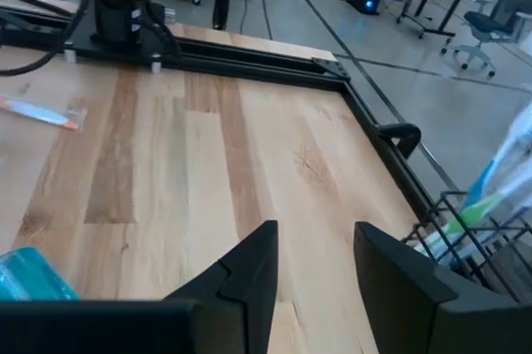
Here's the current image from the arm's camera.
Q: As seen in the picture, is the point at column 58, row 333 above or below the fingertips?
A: The point at column 58, row 333 appears below the fingertips in the picture.
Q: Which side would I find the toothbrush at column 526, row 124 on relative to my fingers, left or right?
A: It's right for the toothbrush at column 526, row 124.
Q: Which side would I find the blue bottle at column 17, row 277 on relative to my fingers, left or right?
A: It's left for the blue bottle at column 17, row 277.
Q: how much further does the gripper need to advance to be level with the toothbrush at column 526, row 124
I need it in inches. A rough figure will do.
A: It's 6 in.
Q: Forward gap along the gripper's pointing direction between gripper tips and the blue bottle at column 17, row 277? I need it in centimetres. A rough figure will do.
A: Approximately 8 cm.
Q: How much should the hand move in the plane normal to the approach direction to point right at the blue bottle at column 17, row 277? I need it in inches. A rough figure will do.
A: Shift 7 in to the left and 3 in down.
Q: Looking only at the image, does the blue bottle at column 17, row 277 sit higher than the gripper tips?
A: No.
